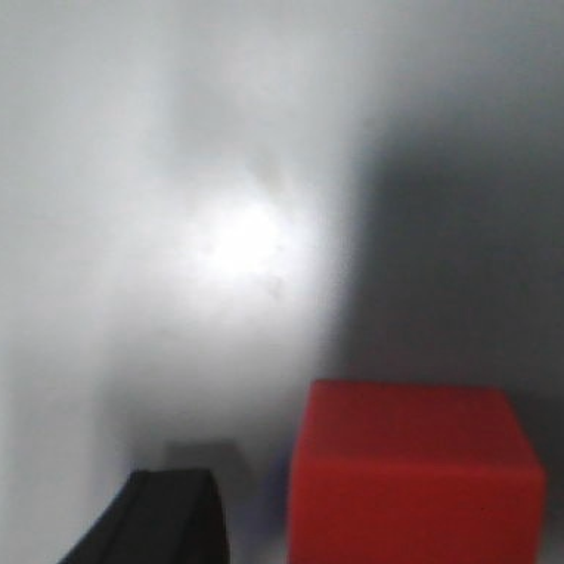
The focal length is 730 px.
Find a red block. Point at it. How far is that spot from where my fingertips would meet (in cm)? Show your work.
Where the fingertips would meet: pixel (388, 511), depth ≈ 12.0 cm
Red block: pixel (418, 493), depth ≈ 10.0 cm
Forward = object depth − fingertip depth = 10.0 − 12.0 = -2.0 cm
Right of the fingertips ≈ 0.4 cm
Down from the fingertips ≈ -0.8 cm
Total distance = √(forward² + right² + down²) = √((-2.0)² + 0.4² + (-0.8)²) = 2.2 cm
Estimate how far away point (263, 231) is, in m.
0.127
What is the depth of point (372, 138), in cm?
12.4
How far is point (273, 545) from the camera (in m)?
0.141
